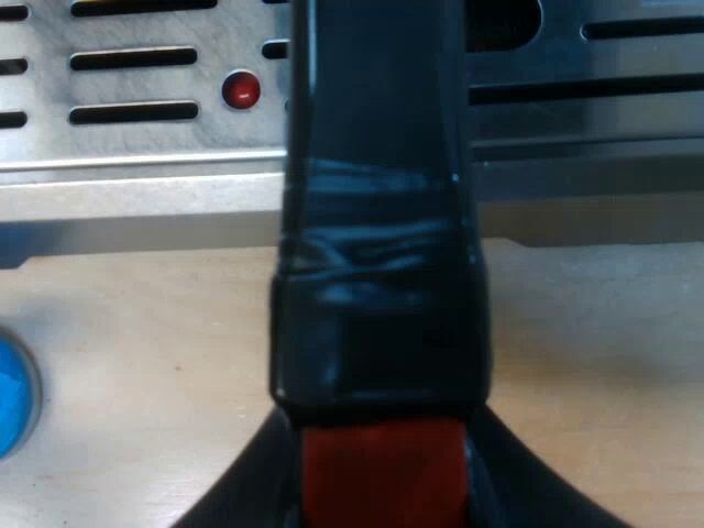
**Question:** Which object, the blue tamper at pixel (9,396) or the handle at pixel (380,220), has more distance to the camera?
**Answer:** blue tamper

**Question:** Does the point at (671,369) fall at a range of less than 0.5 meters from the camera? Answer yes or no.
**Answer:** Yes

**Question:** how far away is the point at (205,125) from the handle at pixel (380,220)
Answer in metres.
**Answer:** 0.11

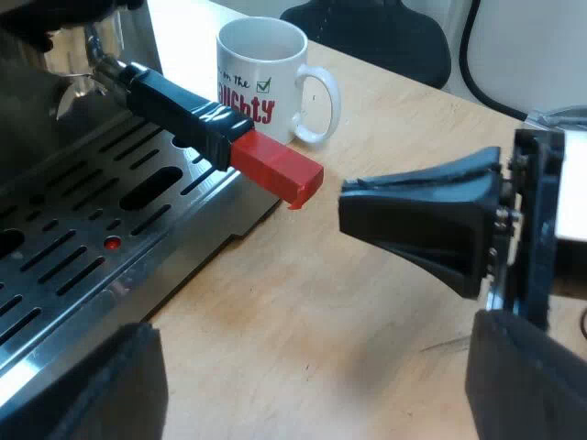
**Question:** Which object, the point at (436,72) or the mug at pixel (266,78), has more distance to the camera?
**Answer:** point at (436,72)

**Question:** Does the tabletop at pixel (304,312) fall at a range of less than 0.3 meters from the camera? Answer yes or no.
**Answer:** No

**Question:** how far away is the mug at pixel (266,78) from the point at (303,399)
Answer in metres.
**Answer:** 0.27

